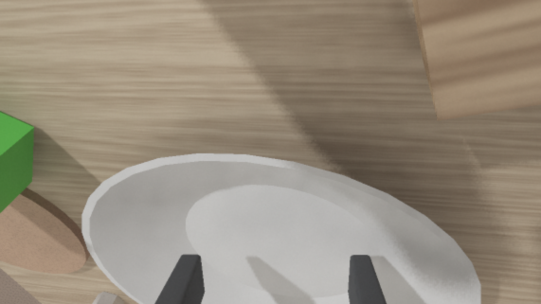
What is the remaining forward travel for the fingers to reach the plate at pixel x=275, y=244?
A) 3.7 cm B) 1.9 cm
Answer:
B)
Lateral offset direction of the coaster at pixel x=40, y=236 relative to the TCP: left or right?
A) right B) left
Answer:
B)
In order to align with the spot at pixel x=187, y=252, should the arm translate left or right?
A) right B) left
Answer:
B)
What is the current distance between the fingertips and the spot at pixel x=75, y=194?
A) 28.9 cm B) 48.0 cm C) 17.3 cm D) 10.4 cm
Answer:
D)
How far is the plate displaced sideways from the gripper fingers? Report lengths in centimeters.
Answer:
0.2 cm left
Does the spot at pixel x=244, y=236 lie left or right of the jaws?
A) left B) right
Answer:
A)
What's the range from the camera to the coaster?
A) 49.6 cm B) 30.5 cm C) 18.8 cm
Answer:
C)
